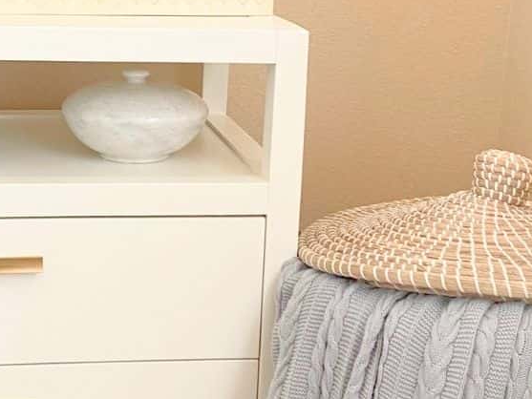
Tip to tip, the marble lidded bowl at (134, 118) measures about 15.4cm.
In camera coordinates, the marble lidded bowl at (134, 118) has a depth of 185.3cm.
